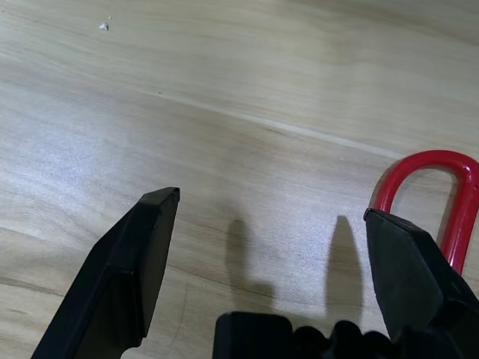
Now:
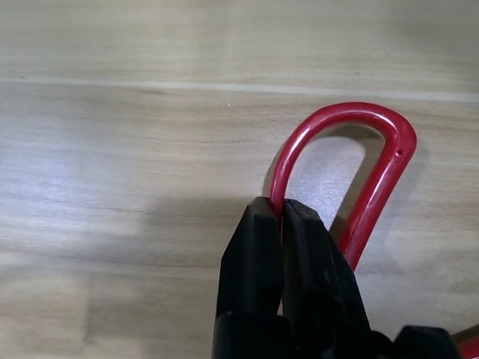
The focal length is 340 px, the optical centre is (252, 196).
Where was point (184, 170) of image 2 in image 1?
[290, 209]
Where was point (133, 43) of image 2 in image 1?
[261, 82]
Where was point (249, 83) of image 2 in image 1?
[363, 141]
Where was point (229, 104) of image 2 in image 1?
[341, 157]
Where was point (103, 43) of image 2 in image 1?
[234, 77]
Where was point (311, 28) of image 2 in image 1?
[430, 101]
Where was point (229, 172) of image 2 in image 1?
[331, 219]
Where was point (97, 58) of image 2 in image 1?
[227, 89]
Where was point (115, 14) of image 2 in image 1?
[249, 52]
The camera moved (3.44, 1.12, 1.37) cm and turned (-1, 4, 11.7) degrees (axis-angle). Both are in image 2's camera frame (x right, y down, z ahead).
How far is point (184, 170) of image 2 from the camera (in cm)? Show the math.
In image 1: (290, 209)
Lens distortion: small
Without the rotation = (290, 209) rotated by (1, -4, -11.7) degrees = (267, 198)
Parallax in x = 267 − 184 = 83 px
Pixels from centre = 267 − 252 = 15 px
Depth = (focal length × move right − pixels from centre × move ahead) / parallax = (340 × 3.44 − 15 × 1.37) / 83 = (1169.6 − 20.55) / 83 = 1149.05 / 83 = 13.8 cm
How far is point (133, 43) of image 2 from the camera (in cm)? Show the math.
In image 1: (261, 82)
Lens distortion: small
Without the rotation = (261, 82) rotated by (1, -4, -11.7) degrees = (213, 78)
Parallax in x = 213 − 133 = 80 px
Pixels from centre = 213 − 252 = -39 px
Depth = (focal length × move right − pixels from centre × move ahead) / parallax = (340 × 3.44 − (-39) × 1.37) / 80 = (1169.6 − (-53.43)) / 80 = 1223.03 / 80 = 15.3 cm
